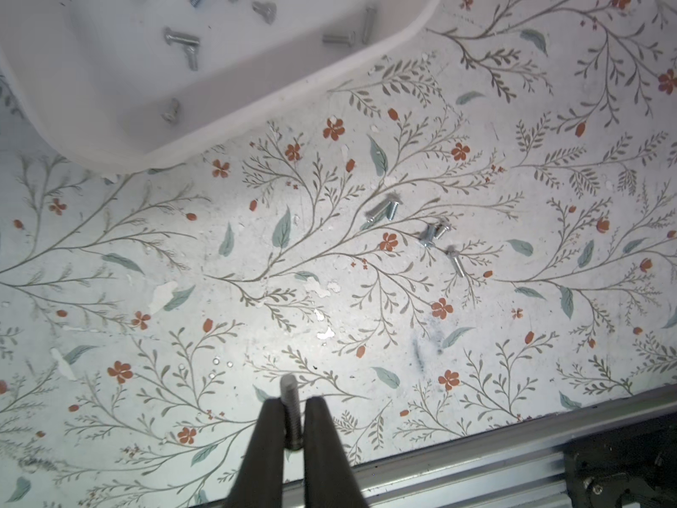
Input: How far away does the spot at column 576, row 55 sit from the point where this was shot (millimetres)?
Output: 248 mm
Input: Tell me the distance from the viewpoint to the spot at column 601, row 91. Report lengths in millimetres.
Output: 257 mm
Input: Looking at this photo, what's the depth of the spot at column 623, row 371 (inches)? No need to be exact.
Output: 12 in
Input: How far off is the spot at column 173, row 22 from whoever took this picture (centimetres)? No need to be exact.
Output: 19 cm
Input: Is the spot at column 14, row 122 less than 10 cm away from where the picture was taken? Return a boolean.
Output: false
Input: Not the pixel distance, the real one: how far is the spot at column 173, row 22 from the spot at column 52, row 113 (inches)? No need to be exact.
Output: 4 in
